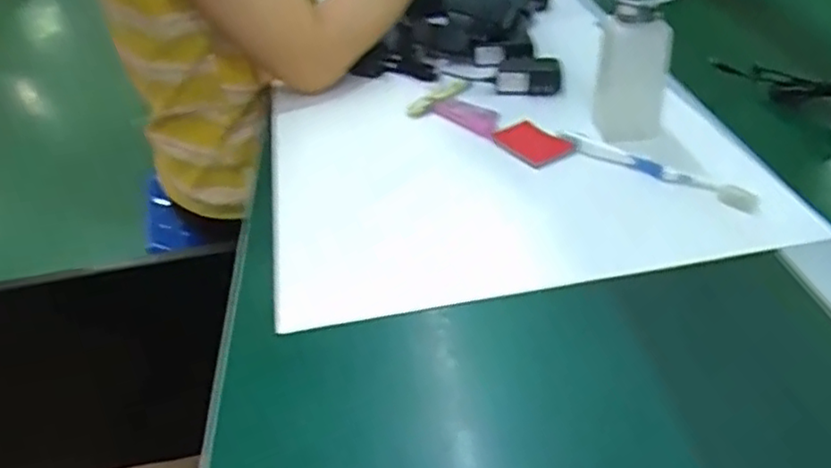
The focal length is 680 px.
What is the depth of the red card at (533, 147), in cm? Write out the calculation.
Edges: (492, 135), (574, 151)
Physical size ≈ 8.0 cm
Size in pixels = sqrt((574 - 492)^2 + (151 - 135)^2) = 84 px
Distance = focal length * physical size / size in pixels = 680 * 8.0 / 84 = 64.8 cm
